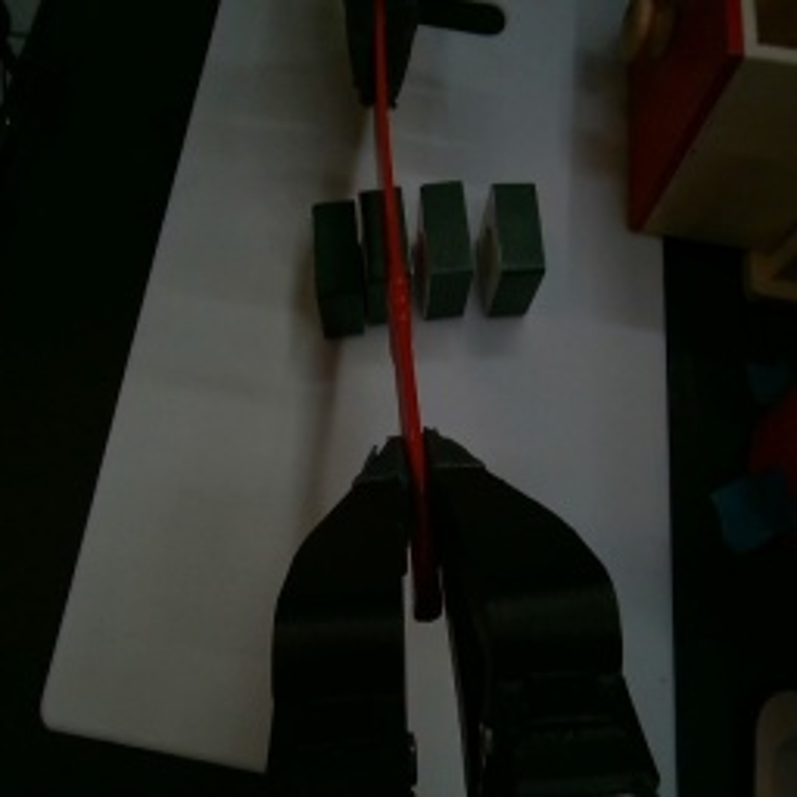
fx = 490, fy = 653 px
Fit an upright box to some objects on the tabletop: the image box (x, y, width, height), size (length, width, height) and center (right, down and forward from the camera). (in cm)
dark green block: [314, 199, 50, 140]; [3.8, 2.2, 3.9]; [-2.9, -4.5, 24.2] cm
dark green block: [479, 184, 66, 134]; [3.7, 2.5, 3.9]; [5.4, -5.3, 24.7] cm
dark green block: [417, 181, 56, 140]; [3.8, 2.4, 3.9]; [2.0, -5.3, 24.6] cm

